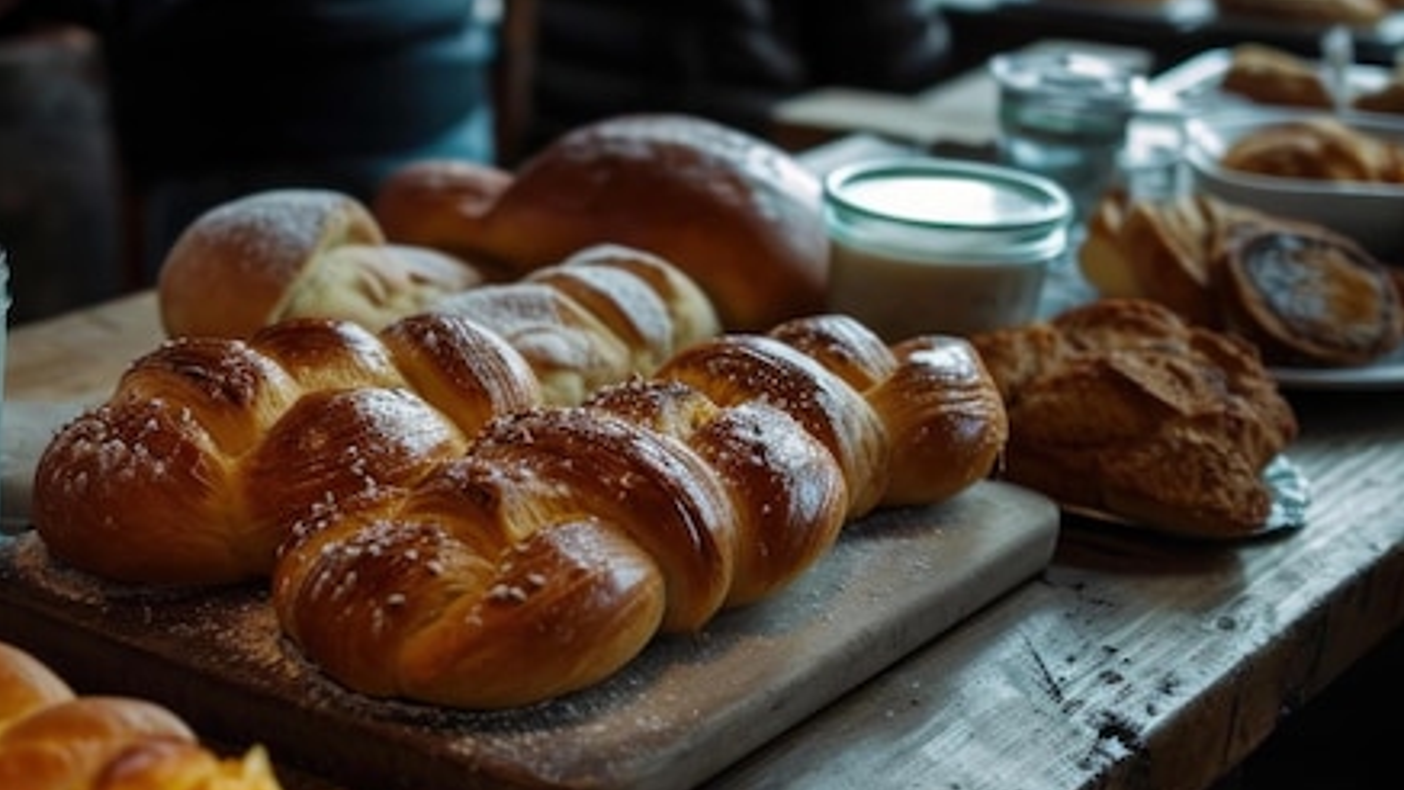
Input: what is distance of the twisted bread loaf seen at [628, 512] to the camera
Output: 1.145 meters
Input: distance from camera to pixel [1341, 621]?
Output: 1.287 meters
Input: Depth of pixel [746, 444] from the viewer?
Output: 1.190 meters
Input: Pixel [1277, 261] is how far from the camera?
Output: 1.489 meters
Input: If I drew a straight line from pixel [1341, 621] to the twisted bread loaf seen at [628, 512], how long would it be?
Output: 0.330 meters
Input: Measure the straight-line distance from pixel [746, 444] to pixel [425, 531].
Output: 0.135 meters
